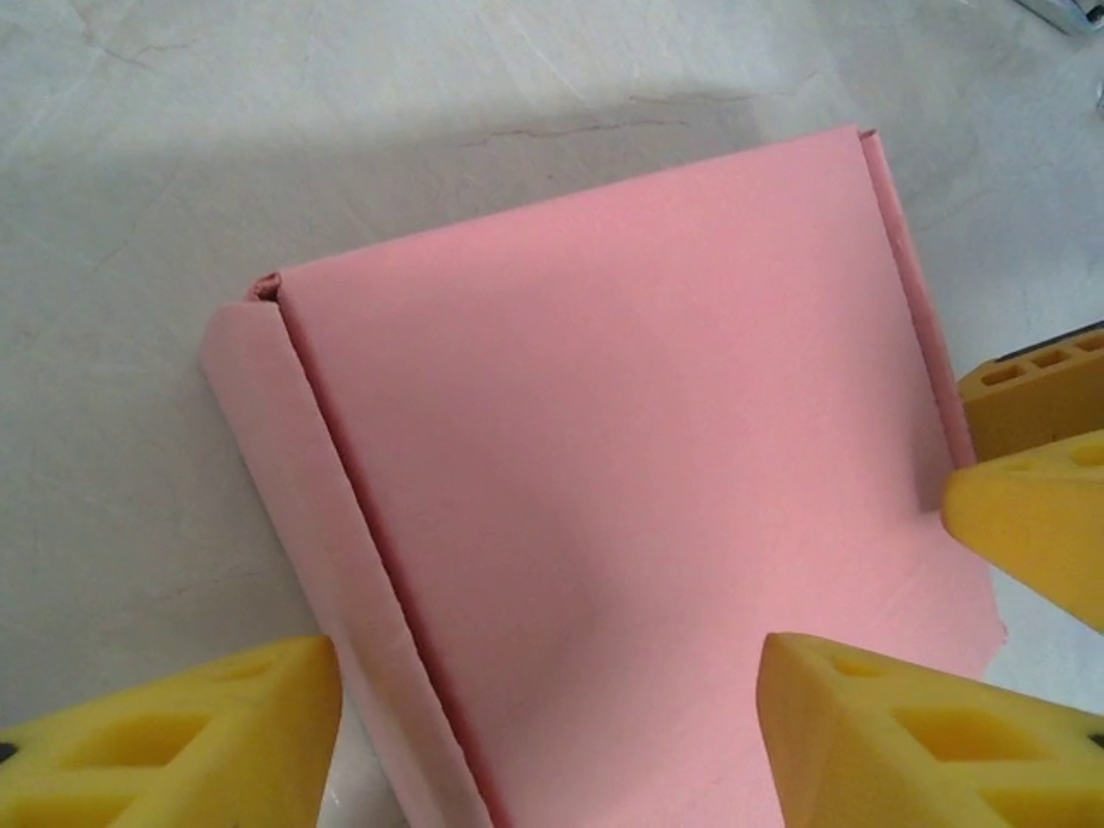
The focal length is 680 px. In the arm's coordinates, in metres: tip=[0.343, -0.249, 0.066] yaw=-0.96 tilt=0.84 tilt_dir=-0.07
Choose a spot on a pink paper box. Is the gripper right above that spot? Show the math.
Pink paper box: pixel (580, 444)
Spot straight below the gripper: (528, 666)
Offset right in the image ≈ 0.008 m
Offset up in the image ≈ 0.032 m
Image right, in the arm's axes = (cos(yaw), sin(yaw)) = (cos(-0.96), sin(-0.96)) = (0.574, -0.819)
Image up, in the arm's axes = (-sin(yaw), cos(yaw)) = (0.819, 0.574)
Move = offset right * image right + offset up * image up = 0.008 * (0.574, -0.819) + 0.032 * (0.819, 0.574) = (0.031, 0.012) m
Goal = tip + move = (0.343, -0.249) + (0.031, 0.012) = (0.374, -0.237) m
Length of the move = sqrt(0.031^2 + 0.012^2) = 0.033 m
Lined up (within 0.02 m)? 0.033 >= 0.02, so no
